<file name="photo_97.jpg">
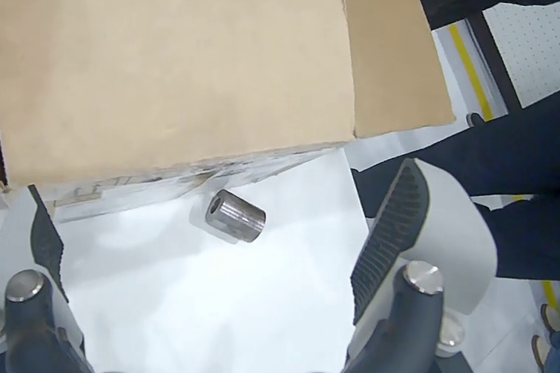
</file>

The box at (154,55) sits 189mm from the camera.
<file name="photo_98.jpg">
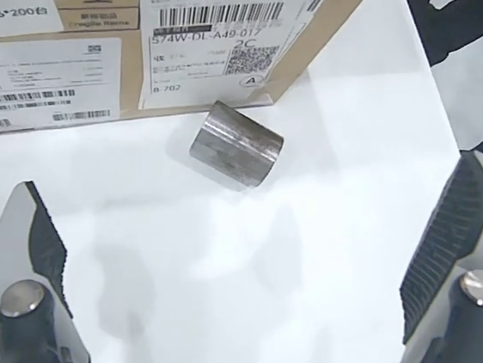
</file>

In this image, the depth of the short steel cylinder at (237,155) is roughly 251mm.
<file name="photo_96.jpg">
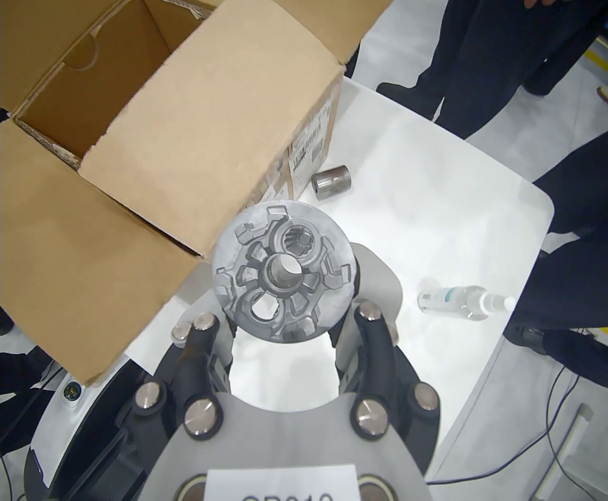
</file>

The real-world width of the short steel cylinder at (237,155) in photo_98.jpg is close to 48mm.
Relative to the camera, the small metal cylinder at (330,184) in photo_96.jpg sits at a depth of 334mm.
